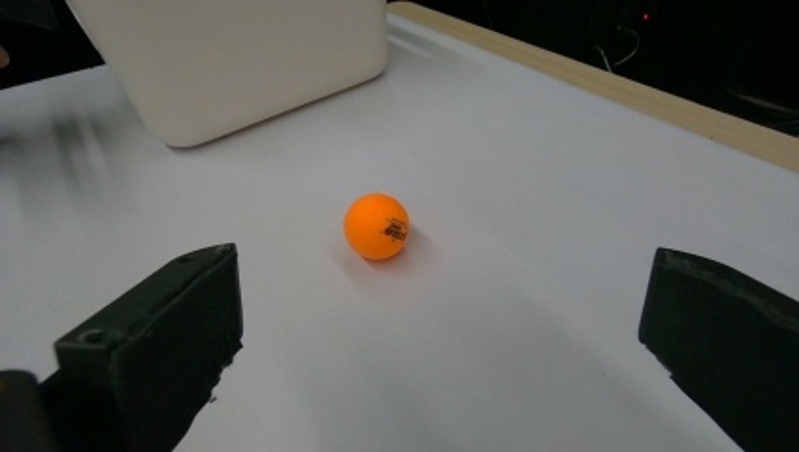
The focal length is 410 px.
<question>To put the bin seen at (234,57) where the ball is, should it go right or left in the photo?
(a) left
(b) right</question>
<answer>b</answer>
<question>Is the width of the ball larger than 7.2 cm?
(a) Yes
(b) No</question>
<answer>b</answer>
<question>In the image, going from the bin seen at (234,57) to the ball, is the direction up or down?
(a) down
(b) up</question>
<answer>a</answer>
